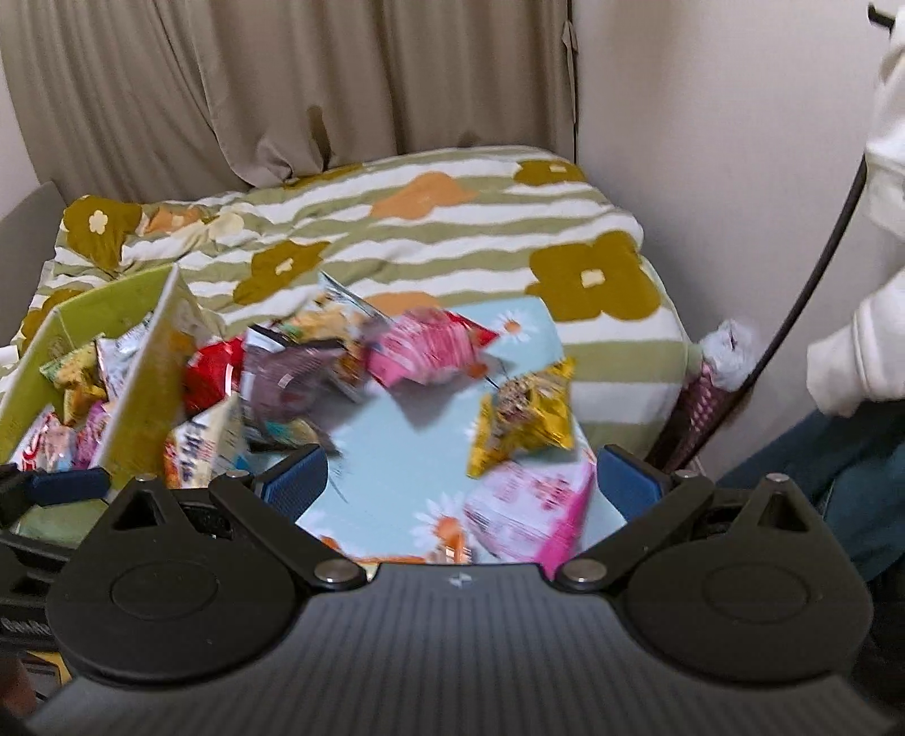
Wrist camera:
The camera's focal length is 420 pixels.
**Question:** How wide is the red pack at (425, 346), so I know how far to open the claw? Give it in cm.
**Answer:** 7.1 centimetres

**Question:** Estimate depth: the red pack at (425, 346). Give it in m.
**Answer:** 0.379 metres

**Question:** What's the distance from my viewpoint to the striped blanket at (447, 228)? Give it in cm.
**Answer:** 97.4 centimetres

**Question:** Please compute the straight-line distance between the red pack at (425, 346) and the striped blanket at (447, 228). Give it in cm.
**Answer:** 66.0 centimetres

